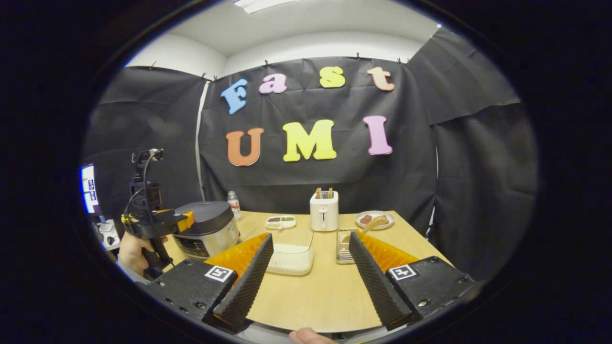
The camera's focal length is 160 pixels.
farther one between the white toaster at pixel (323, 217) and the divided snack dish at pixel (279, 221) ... the divided snack dish
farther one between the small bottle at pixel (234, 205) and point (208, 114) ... point (208, 114)
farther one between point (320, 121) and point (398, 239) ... point (320, 121)
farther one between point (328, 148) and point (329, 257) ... point (328, 148)
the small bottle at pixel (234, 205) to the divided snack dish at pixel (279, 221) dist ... 28.0 cm
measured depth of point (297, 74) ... 99.5 cm
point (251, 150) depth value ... 106.2 cm
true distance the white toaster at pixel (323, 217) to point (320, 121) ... 74.1 cm
